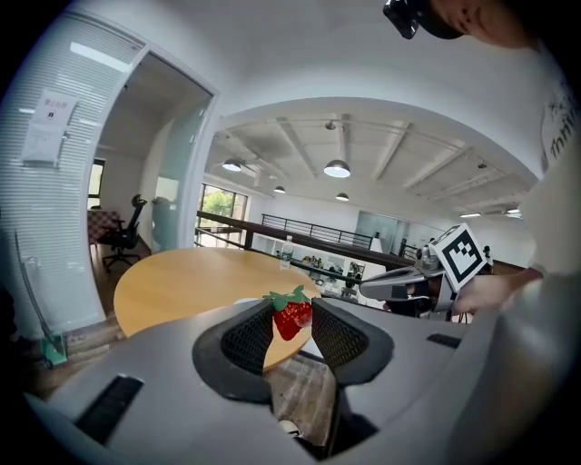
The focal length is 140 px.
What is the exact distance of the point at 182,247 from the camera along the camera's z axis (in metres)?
1.28

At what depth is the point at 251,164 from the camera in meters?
4.29

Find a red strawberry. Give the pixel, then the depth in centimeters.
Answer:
(296,315), 9.4 centimeters

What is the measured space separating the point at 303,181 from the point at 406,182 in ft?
16.06

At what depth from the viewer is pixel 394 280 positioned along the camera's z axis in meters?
0.18

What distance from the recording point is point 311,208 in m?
6.65

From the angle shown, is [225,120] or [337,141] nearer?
[225,120]

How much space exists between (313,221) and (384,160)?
3994mm

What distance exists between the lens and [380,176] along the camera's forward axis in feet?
17.06

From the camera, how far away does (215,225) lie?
5.63 m

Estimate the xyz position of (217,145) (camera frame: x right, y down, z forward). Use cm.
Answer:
(-259.3, -308.7, 404.0)

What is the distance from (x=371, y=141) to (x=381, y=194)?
318.0 cm

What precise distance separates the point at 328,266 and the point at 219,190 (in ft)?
19.79

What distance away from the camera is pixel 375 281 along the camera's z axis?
0.660 feet

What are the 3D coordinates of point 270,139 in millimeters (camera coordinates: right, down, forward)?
(-650, -3084, 3989)

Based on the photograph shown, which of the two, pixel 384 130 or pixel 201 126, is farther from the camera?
pixel 384 130

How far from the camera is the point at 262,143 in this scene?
4.30 metres

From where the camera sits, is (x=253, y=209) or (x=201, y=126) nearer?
(x=201, y=126)
